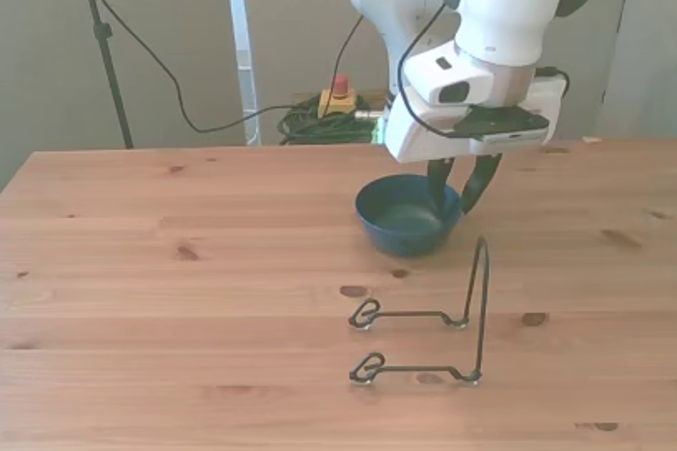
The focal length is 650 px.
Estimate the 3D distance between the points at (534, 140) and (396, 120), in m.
0.172
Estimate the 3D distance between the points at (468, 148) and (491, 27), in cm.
14.7
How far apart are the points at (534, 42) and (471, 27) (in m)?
0.061
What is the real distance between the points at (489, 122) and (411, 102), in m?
0.098
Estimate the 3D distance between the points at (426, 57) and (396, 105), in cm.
5.7
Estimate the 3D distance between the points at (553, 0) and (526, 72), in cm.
7.1
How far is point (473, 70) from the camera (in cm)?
63.4
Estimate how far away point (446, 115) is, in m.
0.667
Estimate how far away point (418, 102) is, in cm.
65.3
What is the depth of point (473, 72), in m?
0.633
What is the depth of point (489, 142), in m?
0.711
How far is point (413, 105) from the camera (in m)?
0.654
